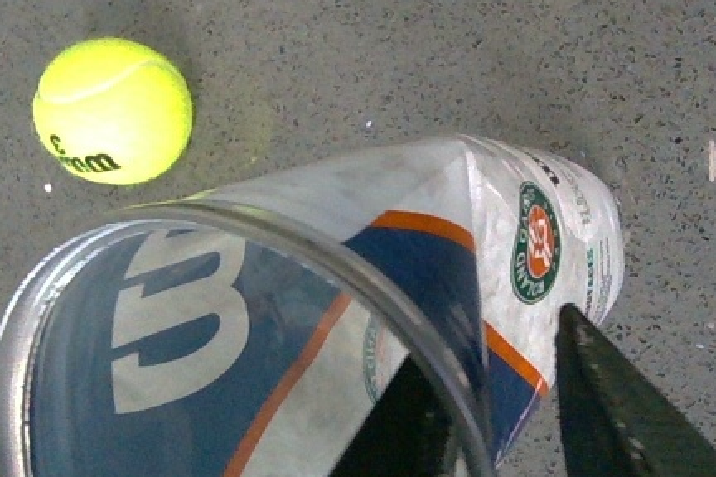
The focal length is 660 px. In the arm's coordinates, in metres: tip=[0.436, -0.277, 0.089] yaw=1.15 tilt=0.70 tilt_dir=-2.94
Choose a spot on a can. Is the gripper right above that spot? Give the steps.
Can: at (193, 358)
Going straight down, the gripper lands at: (648, 265)
Gap right in the image ≈ -0.050 m
Gap up in the image ≈ -0.008 m
Image right, in the arm's axes = (cos(yaw), sin(yaw)) = (cos(1.15), sin(1.15)) = (0.408, 0.913)
Image up, in the arm's axes = (-sin(yaw), cos(yaw)) = (-0.913, 0.408)
Move = gap right × image right + gap up × image up = -0.050 × (0.408, 0.913) + (-0.008) × (-0.913, 0.408) = (-0.013, -0.049) m
Goal = tip + move = (0.436, -0.277) + (-0.013, -0.049) = (0.423, -0.326) m
Length of the move = √((-0.013)² + (-0.049)²) = 0.051 m
Lined up (within 0.02 m)? 0.051 ≥ 0.02, so no
